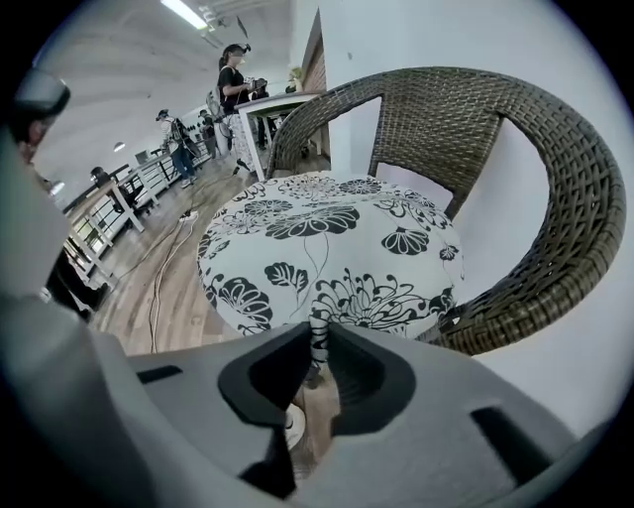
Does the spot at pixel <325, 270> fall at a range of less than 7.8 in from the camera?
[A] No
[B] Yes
B

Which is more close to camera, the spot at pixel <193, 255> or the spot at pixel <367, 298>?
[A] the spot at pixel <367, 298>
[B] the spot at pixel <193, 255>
A

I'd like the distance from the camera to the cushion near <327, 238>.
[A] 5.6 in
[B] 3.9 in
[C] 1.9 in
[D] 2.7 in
A

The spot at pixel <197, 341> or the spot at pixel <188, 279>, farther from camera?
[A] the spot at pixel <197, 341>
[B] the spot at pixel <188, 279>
B

